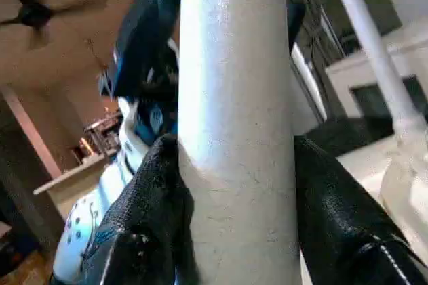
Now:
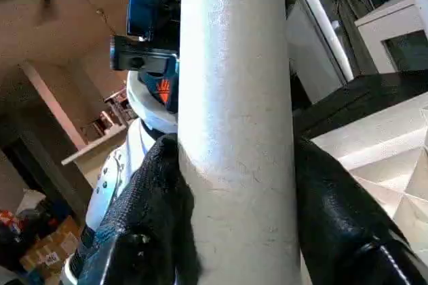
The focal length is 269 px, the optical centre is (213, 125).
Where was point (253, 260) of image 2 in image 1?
moved
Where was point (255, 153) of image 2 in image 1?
moved
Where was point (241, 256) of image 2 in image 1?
moved
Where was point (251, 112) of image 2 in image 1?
moved
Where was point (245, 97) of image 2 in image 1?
moved
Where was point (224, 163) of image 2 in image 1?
moved
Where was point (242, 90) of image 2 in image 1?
moved
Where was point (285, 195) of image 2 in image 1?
on the gripper
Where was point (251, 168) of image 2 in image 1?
moved
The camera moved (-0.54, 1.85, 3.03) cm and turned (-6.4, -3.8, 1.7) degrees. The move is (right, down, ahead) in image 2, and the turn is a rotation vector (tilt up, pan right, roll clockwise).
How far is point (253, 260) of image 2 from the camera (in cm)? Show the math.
Match in image 1: it moved, so can't triangulate
Depth by eye: about 7.3 cm
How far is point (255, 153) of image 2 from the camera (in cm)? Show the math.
Match in image 1: it moved, so can't triangulate
Depth by eye: about 8.1 cm
